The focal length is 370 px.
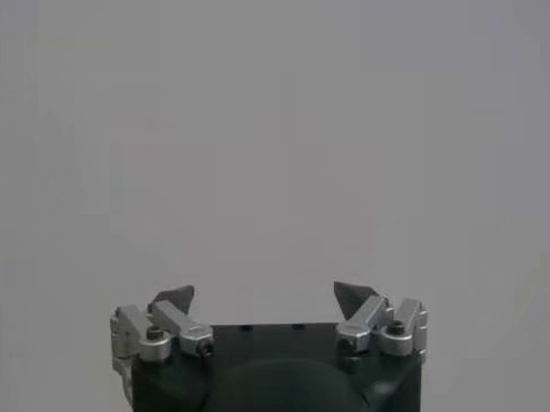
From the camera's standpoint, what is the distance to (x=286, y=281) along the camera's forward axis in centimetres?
53.8

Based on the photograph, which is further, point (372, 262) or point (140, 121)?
point (140, 121)

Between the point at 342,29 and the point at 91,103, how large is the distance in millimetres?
455

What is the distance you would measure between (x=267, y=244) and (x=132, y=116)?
0.330 metres

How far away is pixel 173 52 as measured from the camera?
636 mm

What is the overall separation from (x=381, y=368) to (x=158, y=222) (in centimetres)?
50.9

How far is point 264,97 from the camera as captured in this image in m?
0.587

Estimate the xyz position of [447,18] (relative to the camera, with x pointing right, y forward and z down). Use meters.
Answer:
(0.247, 0.544, -0.269)

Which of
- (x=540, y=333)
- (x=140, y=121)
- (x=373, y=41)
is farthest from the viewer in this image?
(x=140, y=121)

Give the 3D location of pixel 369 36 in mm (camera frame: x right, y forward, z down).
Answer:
(141, 565, -255)

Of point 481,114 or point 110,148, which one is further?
point 110,148

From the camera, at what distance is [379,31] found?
0.563 metres

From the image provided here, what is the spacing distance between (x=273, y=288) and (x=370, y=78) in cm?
34.0

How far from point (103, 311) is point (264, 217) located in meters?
0.314

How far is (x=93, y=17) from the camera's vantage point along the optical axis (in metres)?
0.679

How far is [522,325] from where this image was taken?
1.545 feet

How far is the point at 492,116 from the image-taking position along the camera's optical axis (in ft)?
1.678

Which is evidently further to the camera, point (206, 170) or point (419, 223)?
point (206, 170)

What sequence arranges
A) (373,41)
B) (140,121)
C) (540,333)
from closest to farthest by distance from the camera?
1. (540,333)
2. (373,41)
3. (140,121)

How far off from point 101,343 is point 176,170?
31.0 cm

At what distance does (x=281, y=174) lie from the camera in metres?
0.563

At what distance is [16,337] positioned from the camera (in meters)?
0.622

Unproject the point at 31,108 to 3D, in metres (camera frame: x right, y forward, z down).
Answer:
(-0.467, 0.682, -0.188)
